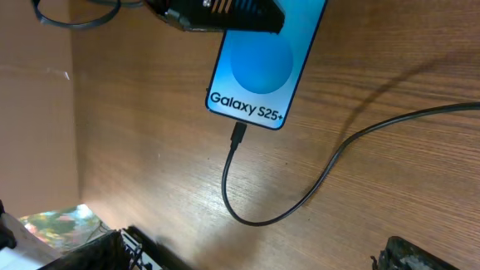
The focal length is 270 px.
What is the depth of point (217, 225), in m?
0.409
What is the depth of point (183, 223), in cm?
46.7
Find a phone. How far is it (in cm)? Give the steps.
Position in the image: (262, 59)
Opposite edges: (222, 39), (303, 68)
Span in the image = sqrt((303 - 222)**2 + (68 - 39)**2) = 86 px
Physical span ~ 7.2 cm
Depth = focal length * physical span / span in the image = 270 * 7.2 / 86 = 22.6 cm
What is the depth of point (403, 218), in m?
0.241
